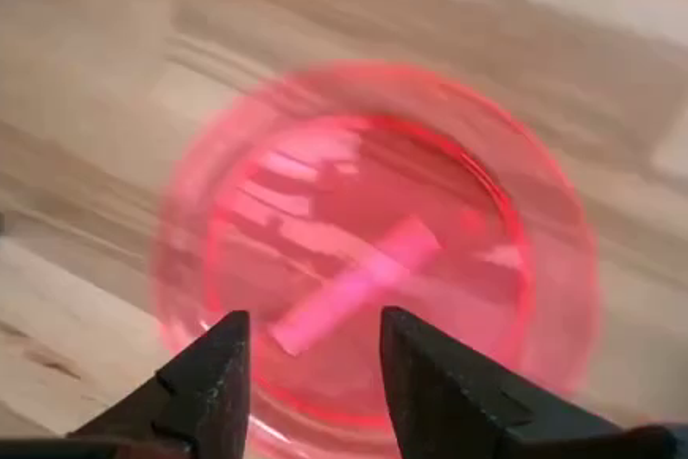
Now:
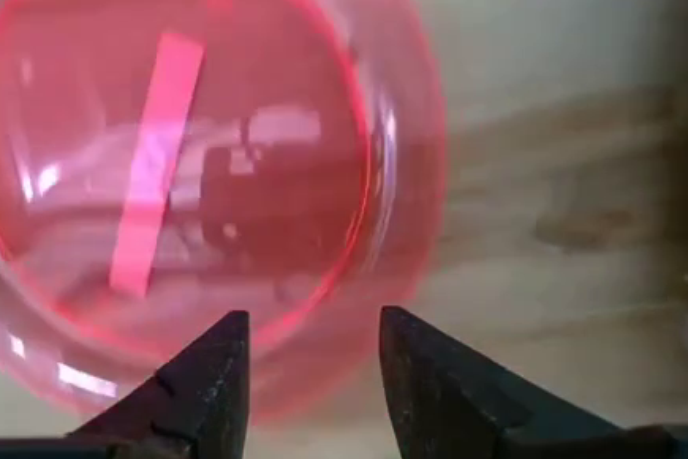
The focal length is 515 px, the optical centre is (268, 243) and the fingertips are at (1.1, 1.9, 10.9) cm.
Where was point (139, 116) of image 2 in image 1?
[374, 242]
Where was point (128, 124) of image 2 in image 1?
[361, 244]
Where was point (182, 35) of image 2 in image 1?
[425, 223]
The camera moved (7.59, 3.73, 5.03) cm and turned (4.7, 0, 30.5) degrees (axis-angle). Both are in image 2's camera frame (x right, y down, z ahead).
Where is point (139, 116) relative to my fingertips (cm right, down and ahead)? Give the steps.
Same point in image 1: (374, 242)
Lens distortion: small
With the camera's turn undone = (374, 242) rotated by (-4.7, 0, -30.5) degrees = (370, 229)
Shift in x = 370 − 139 = 231 px
Pixels from centre = 370 − 268 = 102 px
Depth = (focal length × move right − pixels from centre × move ahead) ÷ shift = (515 × 7.59 − 102 × 5.03) ÷ 231 = (3908.85 − 513.06) ÷ 231 = 3395.79 ÷ 231 = 14.7 cm
Right of the camera = (x − centre x) × depth ÷ focal length = (139 − 268) × 14.7 ÷ 515 = -3.7 cm
Down from the camera = (y − centre y) × depth ÷ focal length = (116 − 243) × 14.7 ÷ 515 = -3.6 cm
Offset = (right, down, depth) − fingertips = (-3.7, -3.6, 14.7) − (1.1, 1.9, 10.9) = (-4.8, -5.5, 3.8) cm
Is that point where the fingertips would close? no
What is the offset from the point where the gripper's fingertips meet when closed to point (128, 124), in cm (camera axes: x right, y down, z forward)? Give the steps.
Same point in image 1: (361, 244)
Lens distortion: small
With the camera's turn undone = (361, 244) rotated by (-4.7, 0, -30.5) degrees = (360, 237)
Shift in x = 360 − 128 = 232 px
Pixels from centre = 360 − 268 = 92 px
Depth = (focal length × move right − pixels from centre × move ahead) ÷ shift = (515 × 7.59 − 92 × 5.03) ÷ 232 = (3908.85 − 462.76) ÷ 232 = 3446.09 ÷ 232 = 14.9 cm
Right of the camera = (x − centre x) × depth ÷ focal length = (128 − 268) × 14.9 ÷ 515 = -4.1 cm
Down from the camera = (y − centre y) × depth ÷ focal length = (124 − 243) × 14.9 ÷ 515 = -3.4 cm
Offset = (right, down, depth) − fingertips = (-4.1, -3.4, 14.9) − (1.1, 1.9, 10.9) = (-5.2, -5.3, 4.0) cm
Is that point where the fingertips would close? no
